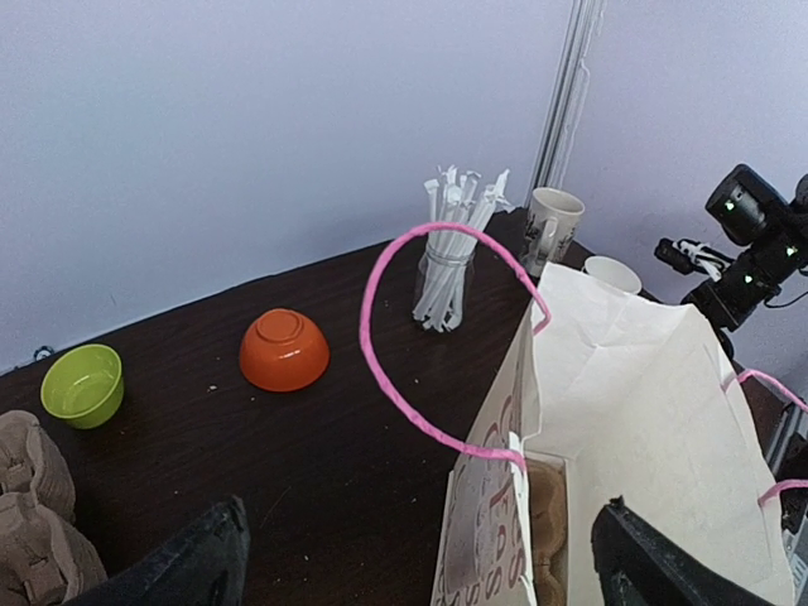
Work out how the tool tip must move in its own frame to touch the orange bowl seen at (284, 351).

left 15.8 cm, down 15.0 cm and forward 34.6 cm

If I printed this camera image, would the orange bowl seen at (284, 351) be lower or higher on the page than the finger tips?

higher

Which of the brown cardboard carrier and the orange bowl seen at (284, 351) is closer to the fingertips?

the brown cardboard carrier

